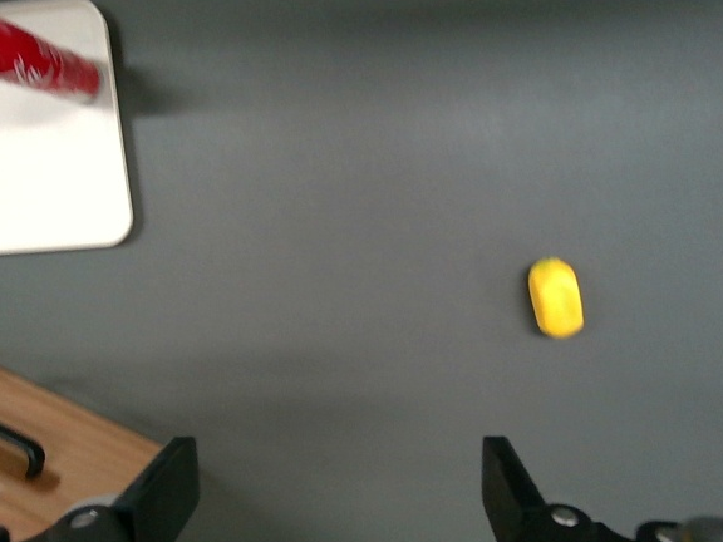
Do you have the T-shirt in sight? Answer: no
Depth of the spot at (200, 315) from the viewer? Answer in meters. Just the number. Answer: 0.564
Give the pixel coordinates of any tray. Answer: (32, 181)
